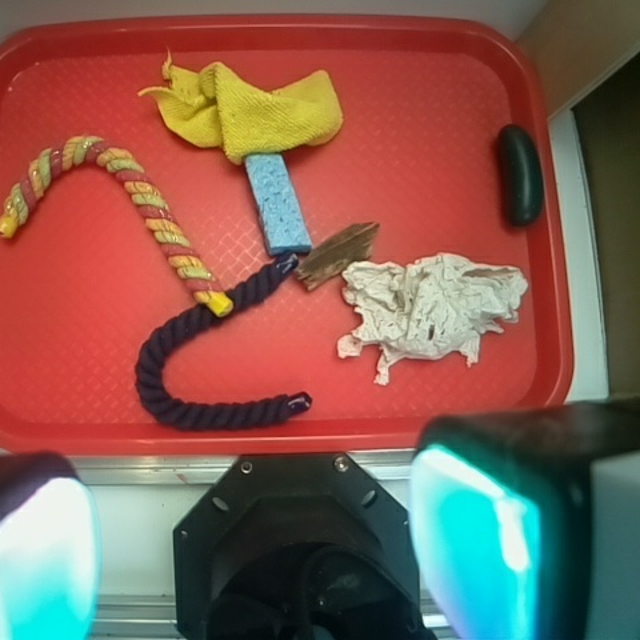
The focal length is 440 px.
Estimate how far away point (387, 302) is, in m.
0.28
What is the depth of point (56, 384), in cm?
28.4
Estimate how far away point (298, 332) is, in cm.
29.1
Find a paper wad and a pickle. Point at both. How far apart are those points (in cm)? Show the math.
Paper wad: pixel (432, 310), depth ~ 26.1 cm
Pickle: pixel (520, 176), depth ~ 28.4 cm
Offset across the image ~ 11.5 cm
Depth offset = 28.4 - 26.1 = 2.3 cm
Total distance = sqrt(offset across the image**2 + depth offset**2) = sqrt(11.5**2 + 2.3**2) = 11.7 cm
